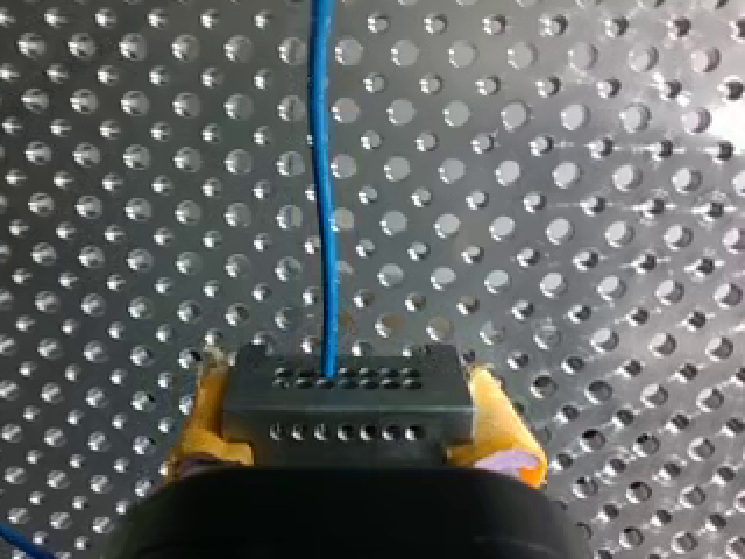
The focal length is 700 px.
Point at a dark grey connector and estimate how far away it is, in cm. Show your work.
Location: (345, 399)
Edges: (222, 406), (471, 406)
Span in the image = 471 - 222 = 249 px
Physical span ≈ 4.0 cm
Distance from the camera = focal length · physical span / span in the image = 700 · 4.0 / 249 = 11.2 cm
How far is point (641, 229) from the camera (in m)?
0.25
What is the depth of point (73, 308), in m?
0.29
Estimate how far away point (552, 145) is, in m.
0.25
